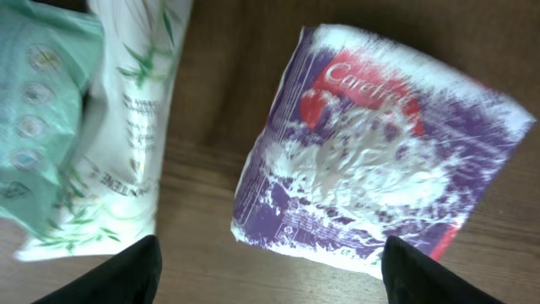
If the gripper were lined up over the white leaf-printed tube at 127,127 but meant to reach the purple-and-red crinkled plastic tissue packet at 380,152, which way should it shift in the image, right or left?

right

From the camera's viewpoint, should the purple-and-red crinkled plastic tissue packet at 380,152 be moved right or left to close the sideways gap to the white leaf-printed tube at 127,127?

left

